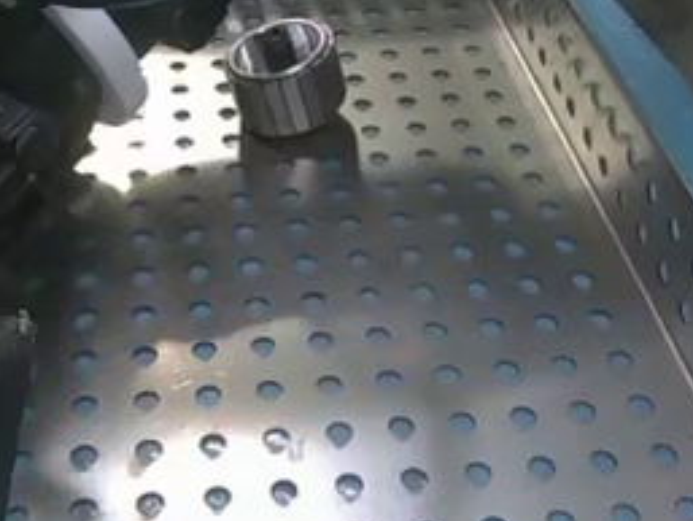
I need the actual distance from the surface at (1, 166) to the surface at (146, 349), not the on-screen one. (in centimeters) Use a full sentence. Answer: distance from the surface at (1, 166) to the surface at (146, 349) is roughly 5.7 cm
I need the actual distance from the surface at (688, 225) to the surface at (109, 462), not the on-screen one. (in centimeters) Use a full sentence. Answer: distance from the surface at (688, 225) to the surface at (109, 462) is roughly 14.9 cm
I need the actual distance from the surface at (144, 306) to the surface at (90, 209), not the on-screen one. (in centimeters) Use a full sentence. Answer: distance from the surface at (144, 306) to the surface at (90, 209) is roughly 4.3 cm
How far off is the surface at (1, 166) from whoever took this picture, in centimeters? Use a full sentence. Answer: The z-distance from the camera to the surface at (1, 166) is 25.3 cm.
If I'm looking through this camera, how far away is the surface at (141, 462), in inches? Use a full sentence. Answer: From where the picture was taken, the surface at (141, 462) is about 9.2 in away.
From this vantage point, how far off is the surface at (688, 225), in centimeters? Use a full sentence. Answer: The distance from the camera to the surface at (688, 225) is 26.3 cm.
